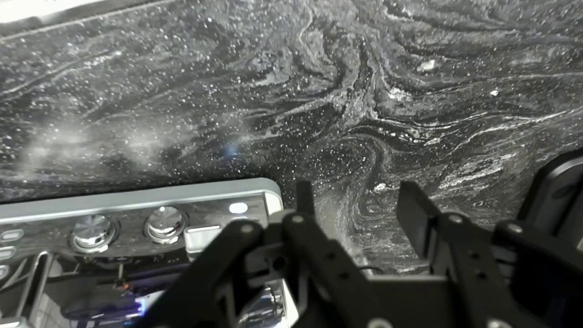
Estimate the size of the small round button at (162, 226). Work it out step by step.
True size ≈ 3.3 cm
Edge pixels: (155, 242), (173, 207)
Size in pixels = √((173 - 155)² + (242 - 207)²) = 39 px
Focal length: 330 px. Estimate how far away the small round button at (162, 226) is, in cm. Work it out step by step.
Depth = focal length × true size / size in pixels = 330 × 3.3 / 39 = 27.9 cm
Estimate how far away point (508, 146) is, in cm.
40.9
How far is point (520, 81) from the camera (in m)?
0.344
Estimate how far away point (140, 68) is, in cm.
25.1
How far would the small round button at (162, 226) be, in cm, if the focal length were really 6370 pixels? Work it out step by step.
Depth = focal length × true size / size in pixels = 6370 × 3.3 / 39 = 539.0 cm
